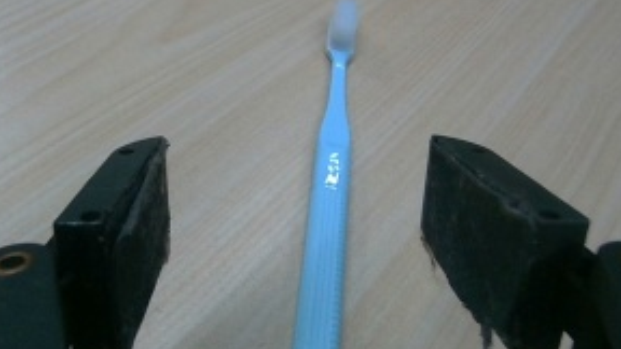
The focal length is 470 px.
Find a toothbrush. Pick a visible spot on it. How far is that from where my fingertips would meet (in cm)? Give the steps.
Where the fingertips would meet: pixel (301, 167), depth: about 11.4 cm
Toothbrush: pixel (320, 309), depth: about 13.5 cm
Ahead = object depth - fingertip depth = 13.5 - 11.4 = 2.1 cm
Right of the fingertips: about 0.7 cm
Down from the fingertips: about 4.2 cm
Total distance = sqrt(ahead^2 + right^2 + down^2) = sqrt(2.1^2 + 0.7^2 + 4.2^2) = 4.7 cm
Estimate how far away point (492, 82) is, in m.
0.209
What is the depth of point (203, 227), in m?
0.153
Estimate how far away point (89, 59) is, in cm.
20.1
